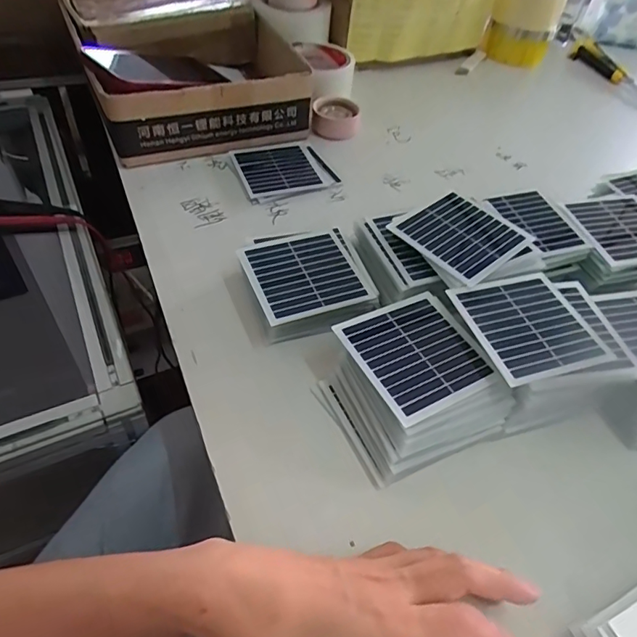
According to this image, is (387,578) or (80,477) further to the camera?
(80,477)

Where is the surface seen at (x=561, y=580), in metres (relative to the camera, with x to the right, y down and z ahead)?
(0.150, 0.162, 0.306)

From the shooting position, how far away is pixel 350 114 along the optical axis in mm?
622

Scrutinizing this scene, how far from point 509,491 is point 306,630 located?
0.176 m

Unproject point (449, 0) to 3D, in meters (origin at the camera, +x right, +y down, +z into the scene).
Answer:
(0.195, -0.474, 0.737)

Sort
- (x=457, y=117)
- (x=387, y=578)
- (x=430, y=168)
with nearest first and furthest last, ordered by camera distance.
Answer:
(x=387, y=578)
(x=430, y=168)
(x=457, y=117)

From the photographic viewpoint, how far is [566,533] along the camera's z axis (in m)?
0.322

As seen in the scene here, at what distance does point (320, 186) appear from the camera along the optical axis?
540 millimetres

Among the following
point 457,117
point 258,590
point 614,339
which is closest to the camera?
point 258,590

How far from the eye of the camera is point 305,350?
1.289 feet

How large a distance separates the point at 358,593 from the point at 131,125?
483mm

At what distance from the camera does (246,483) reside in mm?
318

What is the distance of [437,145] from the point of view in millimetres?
647

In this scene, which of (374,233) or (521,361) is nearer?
(521,361)

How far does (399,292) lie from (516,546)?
19.3cm

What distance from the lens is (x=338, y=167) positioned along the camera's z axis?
0.579m

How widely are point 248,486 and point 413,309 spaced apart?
17.6 cm

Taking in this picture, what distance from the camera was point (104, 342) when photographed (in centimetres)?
43.4

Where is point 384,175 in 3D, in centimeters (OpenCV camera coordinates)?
(7.6, -16.6, 57.5)

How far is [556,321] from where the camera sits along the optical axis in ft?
1.205

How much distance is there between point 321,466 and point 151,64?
1.712ft

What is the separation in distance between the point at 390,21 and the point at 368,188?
1.129ft

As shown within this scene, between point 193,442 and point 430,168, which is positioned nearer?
point 193,442
